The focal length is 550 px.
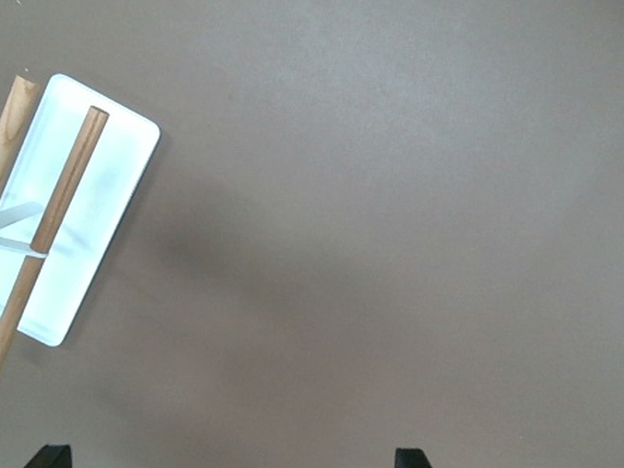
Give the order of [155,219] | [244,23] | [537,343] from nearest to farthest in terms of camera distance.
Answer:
[244,23] < [155,219] < [537,343]

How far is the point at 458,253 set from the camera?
51.9 centimetres

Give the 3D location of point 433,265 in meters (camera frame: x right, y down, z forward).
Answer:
(0.112, 0.030, 0.520)

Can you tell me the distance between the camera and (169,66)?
18.66 inches

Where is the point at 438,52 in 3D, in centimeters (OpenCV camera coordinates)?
(10.8, -15.5, 48.2)

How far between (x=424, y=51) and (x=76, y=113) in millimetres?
309

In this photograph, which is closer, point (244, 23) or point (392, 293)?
point (244, 23)

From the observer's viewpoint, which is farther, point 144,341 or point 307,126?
point 144,341

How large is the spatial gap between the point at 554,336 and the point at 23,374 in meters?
0.527

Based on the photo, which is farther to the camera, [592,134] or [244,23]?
[592,134]

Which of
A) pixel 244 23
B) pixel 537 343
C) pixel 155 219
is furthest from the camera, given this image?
pixel 537 343

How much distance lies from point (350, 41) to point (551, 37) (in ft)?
0.561

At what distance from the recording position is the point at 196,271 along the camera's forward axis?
512 mm

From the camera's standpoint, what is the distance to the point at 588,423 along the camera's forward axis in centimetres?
56.0

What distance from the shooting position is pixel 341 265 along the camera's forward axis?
516 mm

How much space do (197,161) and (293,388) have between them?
24.0cm

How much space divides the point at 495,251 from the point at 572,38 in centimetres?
19.3

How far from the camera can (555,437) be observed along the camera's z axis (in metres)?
0.562

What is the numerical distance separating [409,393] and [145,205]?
0.315 meters

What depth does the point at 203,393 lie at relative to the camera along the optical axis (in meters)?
0.537

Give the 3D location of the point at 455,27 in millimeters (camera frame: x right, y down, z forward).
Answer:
(121, -175, 478)

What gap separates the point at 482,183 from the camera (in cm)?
50.6

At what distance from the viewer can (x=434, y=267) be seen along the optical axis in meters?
0.520
